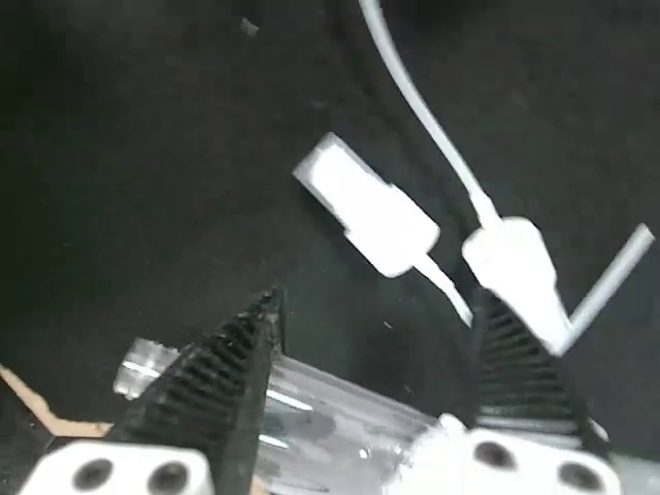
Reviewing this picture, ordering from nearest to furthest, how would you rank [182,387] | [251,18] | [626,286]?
[182,387] < [251,18] < [626,286]

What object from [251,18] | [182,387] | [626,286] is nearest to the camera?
[182,387]

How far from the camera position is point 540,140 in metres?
0.152

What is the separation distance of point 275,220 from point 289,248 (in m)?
0.011

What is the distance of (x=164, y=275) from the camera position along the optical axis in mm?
159

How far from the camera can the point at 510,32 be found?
14.0 cm

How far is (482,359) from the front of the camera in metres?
0.099

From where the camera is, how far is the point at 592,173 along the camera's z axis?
0.157 m

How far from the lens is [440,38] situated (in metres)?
0.140

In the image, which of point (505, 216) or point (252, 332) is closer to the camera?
point (252, 332)

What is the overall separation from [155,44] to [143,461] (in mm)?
112

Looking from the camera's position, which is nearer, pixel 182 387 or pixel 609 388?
pixel 182 387

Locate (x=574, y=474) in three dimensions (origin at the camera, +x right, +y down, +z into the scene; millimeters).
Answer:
(38, 35, 71)

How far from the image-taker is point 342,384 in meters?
0.176

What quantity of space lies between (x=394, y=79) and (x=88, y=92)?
0.091 metres

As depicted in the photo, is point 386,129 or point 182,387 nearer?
point 182,387

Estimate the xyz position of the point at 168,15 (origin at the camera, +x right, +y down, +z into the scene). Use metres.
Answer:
(-0.044, -0.065, 0.133)

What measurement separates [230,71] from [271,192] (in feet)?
0.125

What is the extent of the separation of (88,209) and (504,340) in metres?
0.129

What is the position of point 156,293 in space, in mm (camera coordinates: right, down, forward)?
(-58, 17, 161)

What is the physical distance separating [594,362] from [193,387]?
0.159 m

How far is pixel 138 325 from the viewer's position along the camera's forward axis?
165 mm

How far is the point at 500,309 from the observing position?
4.53 inches
